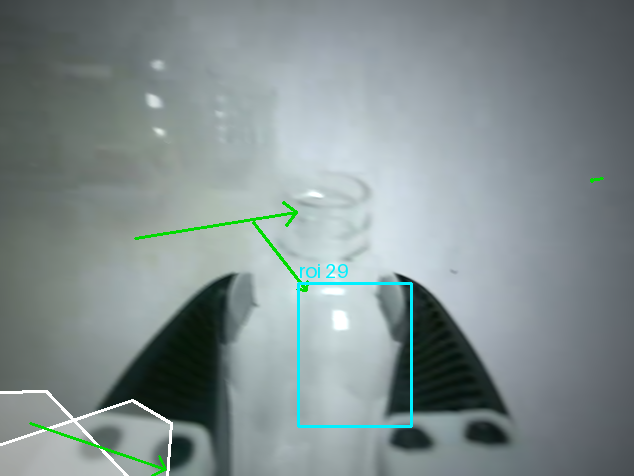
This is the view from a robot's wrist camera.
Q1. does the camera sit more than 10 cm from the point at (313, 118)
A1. yes

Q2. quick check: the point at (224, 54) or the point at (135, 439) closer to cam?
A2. the point at (135, 439)

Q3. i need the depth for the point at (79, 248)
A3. 15.3 cm

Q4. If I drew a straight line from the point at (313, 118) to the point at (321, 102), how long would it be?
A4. 0.5 cm

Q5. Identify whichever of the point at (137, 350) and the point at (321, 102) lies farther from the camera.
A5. the point at (137, 350)

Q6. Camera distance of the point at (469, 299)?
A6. 15.7 cm

